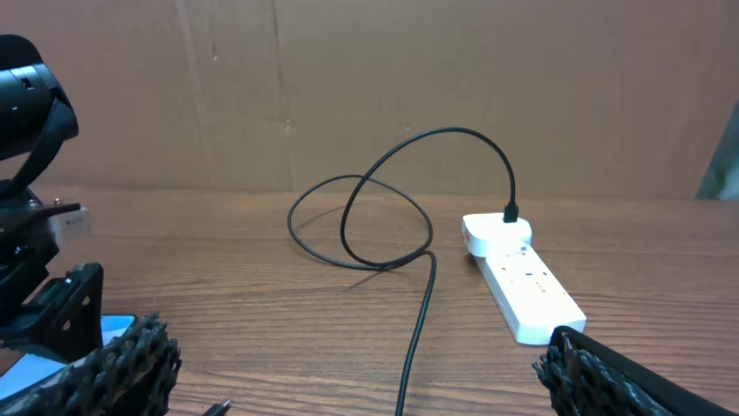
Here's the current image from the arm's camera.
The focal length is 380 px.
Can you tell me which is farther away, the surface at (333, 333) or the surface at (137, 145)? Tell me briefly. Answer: The surface at (137, 145) sits farther back.
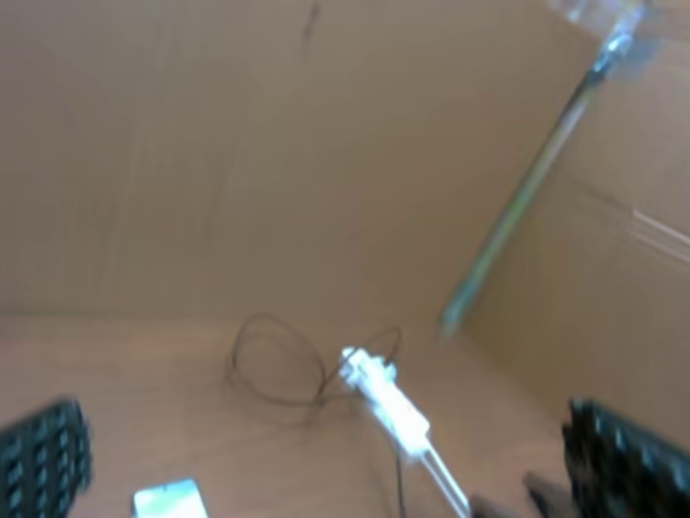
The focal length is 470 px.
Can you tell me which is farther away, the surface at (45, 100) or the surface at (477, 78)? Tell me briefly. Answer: The surface at (477, 78) sits farther back.
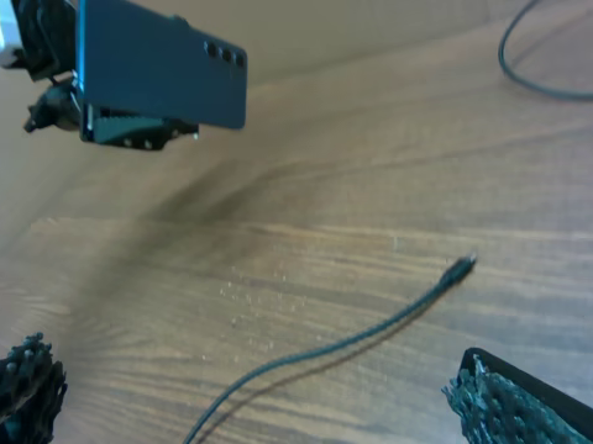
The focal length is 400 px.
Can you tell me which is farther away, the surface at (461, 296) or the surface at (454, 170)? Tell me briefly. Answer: The surface at (454, 170) sits farther back.
